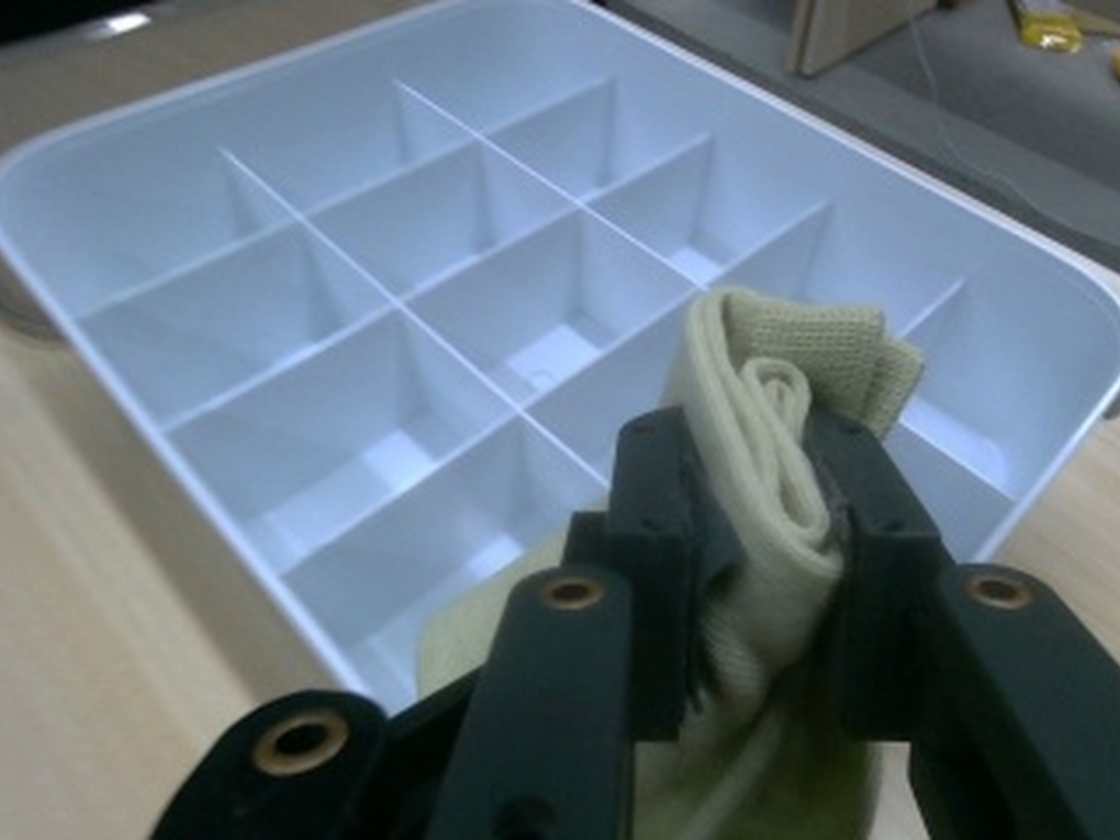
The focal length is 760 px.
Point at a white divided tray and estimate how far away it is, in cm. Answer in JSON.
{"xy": [463, 152], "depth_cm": 30.2}
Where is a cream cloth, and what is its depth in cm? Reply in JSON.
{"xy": [768, 761], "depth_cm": 8.7}
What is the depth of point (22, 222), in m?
0.242
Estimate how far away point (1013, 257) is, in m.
0.259
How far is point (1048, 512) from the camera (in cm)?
28.1
